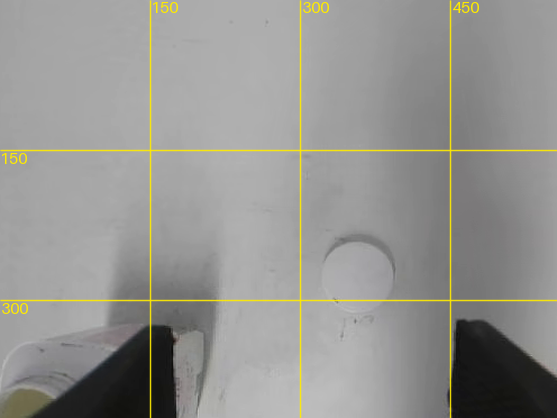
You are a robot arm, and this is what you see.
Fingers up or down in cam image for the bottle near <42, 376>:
Down
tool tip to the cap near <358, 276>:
18 centimeters
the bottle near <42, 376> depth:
20 centimeters
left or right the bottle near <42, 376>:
Left
